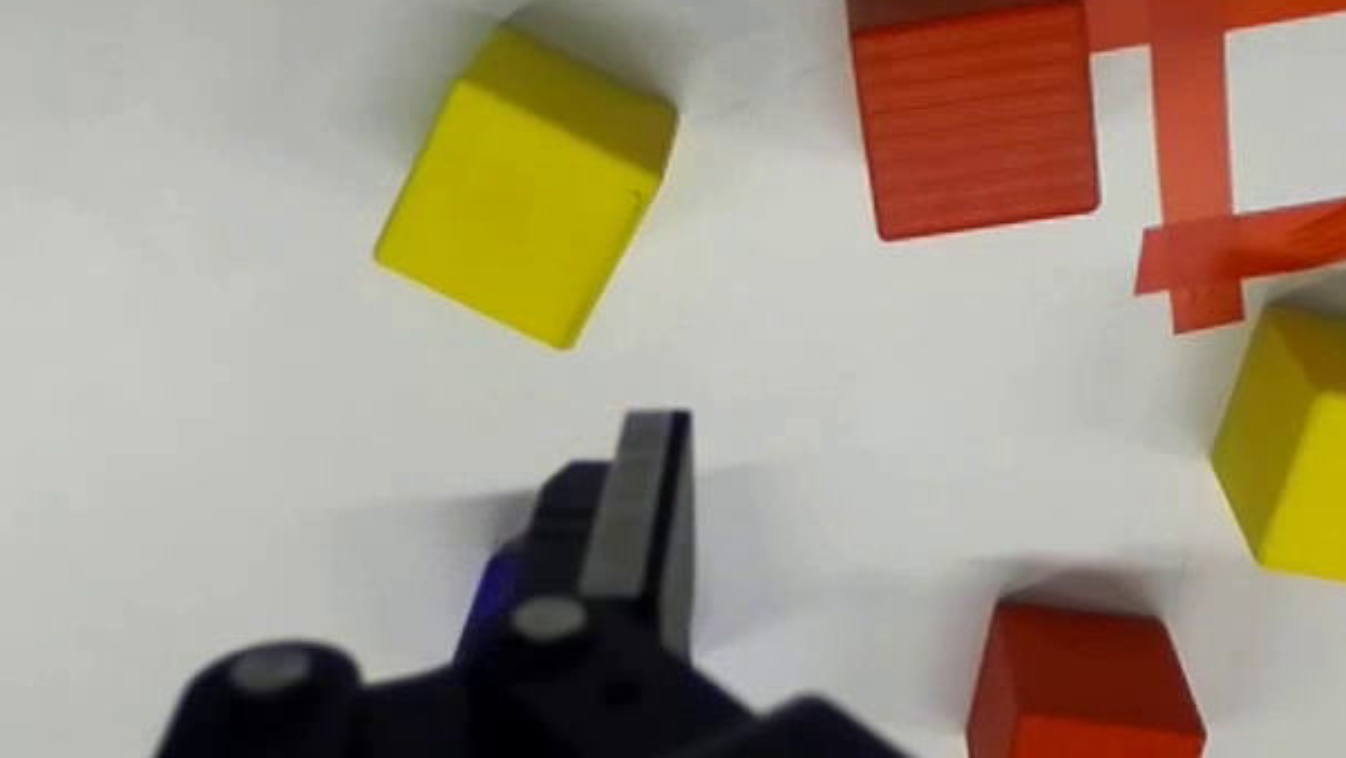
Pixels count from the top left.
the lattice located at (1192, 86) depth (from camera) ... 37.6 cm
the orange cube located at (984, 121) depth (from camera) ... 32.6 cm
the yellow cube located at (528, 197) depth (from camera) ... 33.5 cm
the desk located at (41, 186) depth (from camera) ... 38.8 cm
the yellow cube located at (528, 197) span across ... 4.9 cm
